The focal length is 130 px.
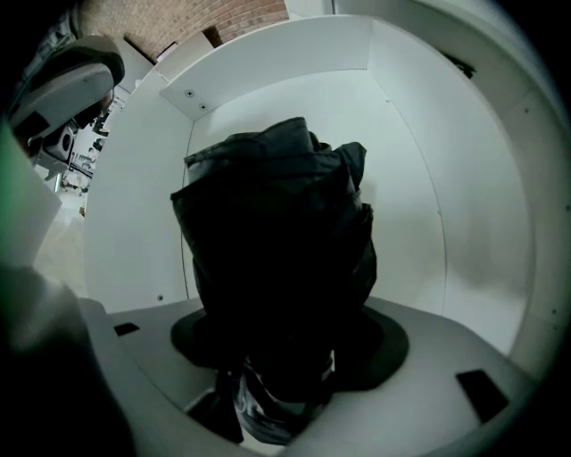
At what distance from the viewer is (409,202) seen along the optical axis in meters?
0.090

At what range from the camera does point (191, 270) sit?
145 mm

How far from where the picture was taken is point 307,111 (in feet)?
0.395

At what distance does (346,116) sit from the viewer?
0.109 meters

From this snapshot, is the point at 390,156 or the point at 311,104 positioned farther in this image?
the point at 311,104

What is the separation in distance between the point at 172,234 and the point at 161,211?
0.105 ft

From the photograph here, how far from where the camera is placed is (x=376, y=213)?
9.7 cm

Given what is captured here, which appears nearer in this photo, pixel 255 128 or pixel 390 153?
pixel 390 153

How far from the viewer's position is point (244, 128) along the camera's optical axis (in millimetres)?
139

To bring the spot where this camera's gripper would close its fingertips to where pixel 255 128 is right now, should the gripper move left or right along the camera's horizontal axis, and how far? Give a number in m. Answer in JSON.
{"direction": "left", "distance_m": 0.029}

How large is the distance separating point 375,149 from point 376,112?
0.051m

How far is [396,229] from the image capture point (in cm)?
9.2

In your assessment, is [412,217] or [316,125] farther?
[316,125]

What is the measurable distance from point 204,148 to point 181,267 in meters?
0.163

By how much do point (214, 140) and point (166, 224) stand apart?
12.5 centimetres

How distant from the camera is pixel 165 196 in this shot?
0.443ft

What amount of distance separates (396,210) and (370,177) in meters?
0.035

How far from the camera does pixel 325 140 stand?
113mm

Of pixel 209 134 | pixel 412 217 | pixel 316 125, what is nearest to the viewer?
pixel 412 217

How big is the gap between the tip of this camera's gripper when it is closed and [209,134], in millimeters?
218

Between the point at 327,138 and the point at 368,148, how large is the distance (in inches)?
1.55

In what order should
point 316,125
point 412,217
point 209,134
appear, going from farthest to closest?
1. point 209,134
2. point 316,125
3. point 412,217

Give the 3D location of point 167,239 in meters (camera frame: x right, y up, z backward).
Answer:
(-0.147, -0.016, -0.134)

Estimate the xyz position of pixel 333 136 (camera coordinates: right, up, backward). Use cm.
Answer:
(4.4, 8.7, -11.1)

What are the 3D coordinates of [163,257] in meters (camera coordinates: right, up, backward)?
(-0.147, -0.037, -0.126)

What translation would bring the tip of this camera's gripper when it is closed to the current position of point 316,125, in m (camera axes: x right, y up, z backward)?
(0.037, 0.156, -0.010)
